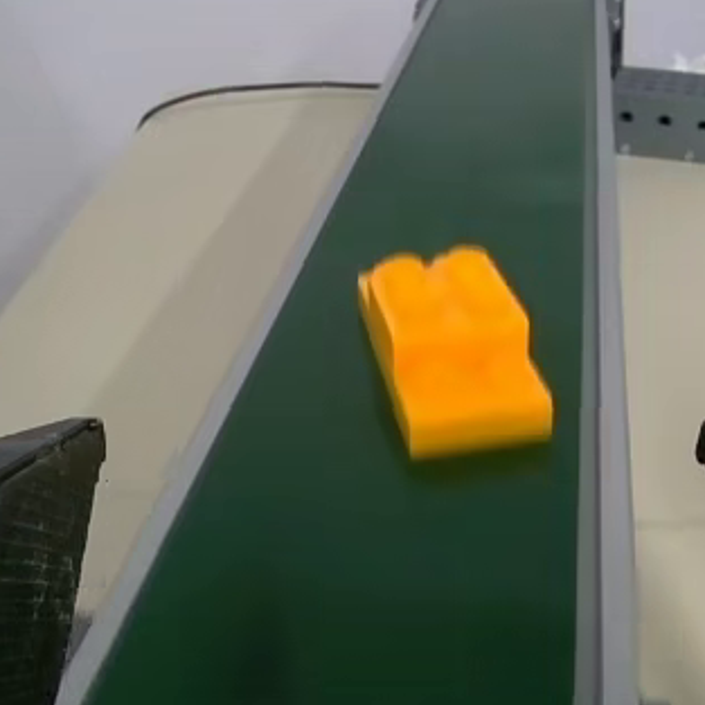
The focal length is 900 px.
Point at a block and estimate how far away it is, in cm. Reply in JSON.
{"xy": [453, 347], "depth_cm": 18.2}
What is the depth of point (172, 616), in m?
0.153
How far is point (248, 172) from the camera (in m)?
0.487
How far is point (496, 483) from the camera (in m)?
0.170
